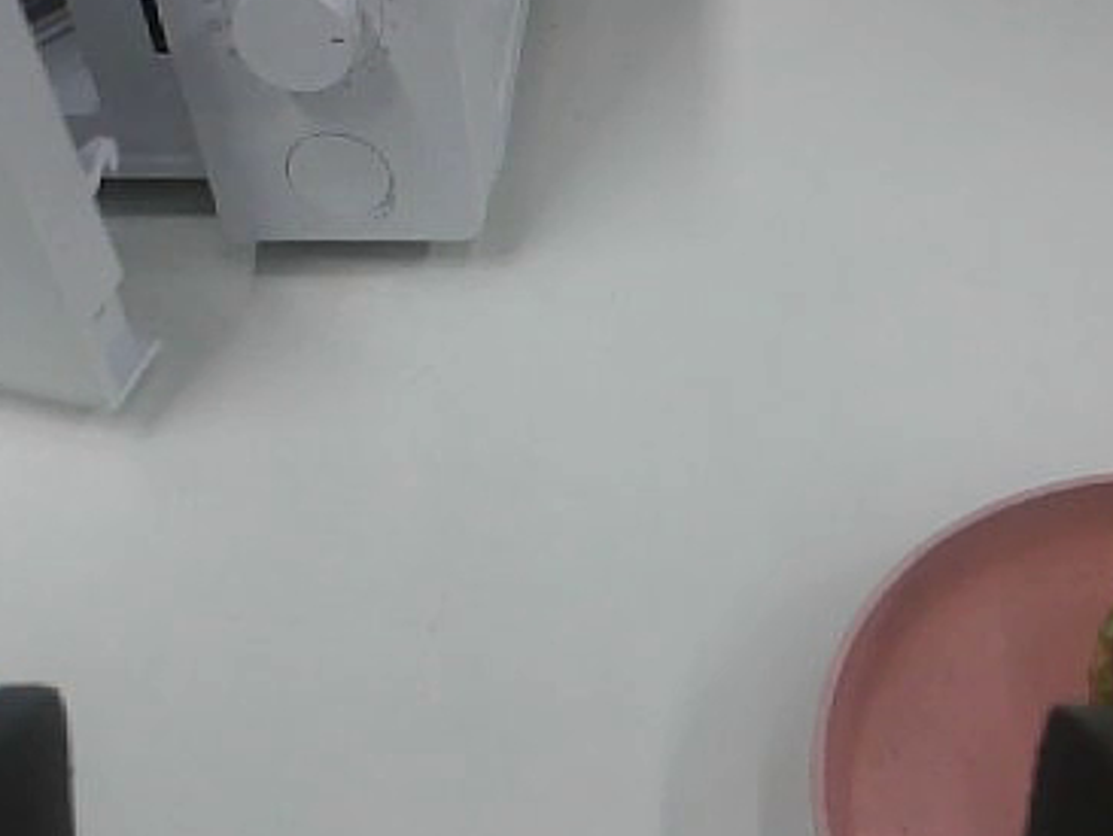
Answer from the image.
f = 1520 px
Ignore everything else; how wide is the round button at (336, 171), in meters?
That'd be about 0.034 m.

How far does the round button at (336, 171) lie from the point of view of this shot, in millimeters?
Maybe 509 mm.

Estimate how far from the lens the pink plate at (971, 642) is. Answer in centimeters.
Looks like 38.9 cm.

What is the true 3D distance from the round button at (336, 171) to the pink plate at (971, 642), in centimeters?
Around 25.8 cm, point to point.

